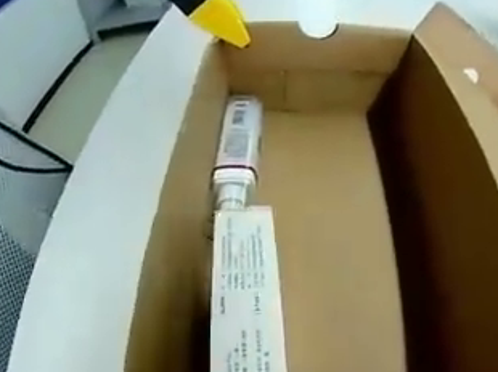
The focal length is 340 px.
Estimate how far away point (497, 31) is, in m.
0.429
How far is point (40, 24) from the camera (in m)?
1.419
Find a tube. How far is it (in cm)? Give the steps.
Position in the image: (240, 137)
Opposite edges: (219, 152), (257, 155)
Size in the image = √((257 − 219)² + (155 − 152)²) = 38 px
True size ≈ 2.6 cm
Distance from the camera = focal length × true size / size in the image = 340 × 2.6 / 38 = 23.3 cm
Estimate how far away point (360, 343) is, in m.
0.182
